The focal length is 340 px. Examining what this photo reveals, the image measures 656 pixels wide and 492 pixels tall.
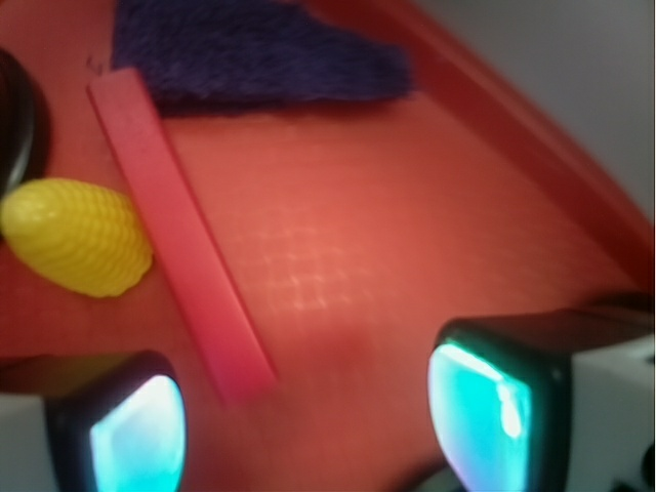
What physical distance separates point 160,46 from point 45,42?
4.8 cm

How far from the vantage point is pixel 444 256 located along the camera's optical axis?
0.407 feet

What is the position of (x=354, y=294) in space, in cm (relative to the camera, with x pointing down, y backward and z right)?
(1.5, -11.5, 1.5)

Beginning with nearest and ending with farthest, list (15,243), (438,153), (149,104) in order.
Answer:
1. (15,243)
2. (149,104)
3. (438,153)

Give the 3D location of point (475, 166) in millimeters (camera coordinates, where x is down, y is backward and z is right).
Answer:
(-34, -133, 66)

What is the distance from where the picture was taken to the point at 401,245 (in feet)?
0.399

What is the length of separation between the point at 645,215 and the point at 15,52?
0.256 metres

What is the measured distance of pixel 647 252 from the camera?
12.9cm

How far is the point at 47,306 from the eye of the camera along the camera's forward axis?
97mm

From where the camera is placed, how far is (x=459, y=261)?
125 millimetres

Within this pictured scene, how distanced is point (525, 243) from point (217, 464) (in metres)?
0.137

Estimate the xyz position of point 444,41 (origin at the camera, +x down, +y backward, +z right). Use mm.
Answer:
(-81, -126, 52)

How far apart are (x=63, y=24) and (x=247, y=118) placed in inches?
3.13

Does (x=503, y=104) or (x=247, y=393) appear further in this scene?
(x=503, y=104)

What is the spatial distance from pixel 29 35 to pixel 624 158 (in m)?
0.239

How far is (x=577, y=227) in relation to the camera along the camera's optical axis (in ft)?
0.453

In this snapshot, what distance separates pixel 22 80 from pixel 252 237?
0.295 ft

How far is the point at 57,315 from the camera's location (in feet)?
0.320

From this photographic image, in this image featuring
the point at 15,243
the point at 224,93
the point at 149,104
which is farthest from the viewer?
the point at 224,93

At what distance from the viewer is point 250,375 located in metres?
0.077

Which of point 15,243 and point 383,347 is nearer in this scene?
point 15,243

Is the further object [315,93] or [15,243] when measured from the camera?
[315,93]

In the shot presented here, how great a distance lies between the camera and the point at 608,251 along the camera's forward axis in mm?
137
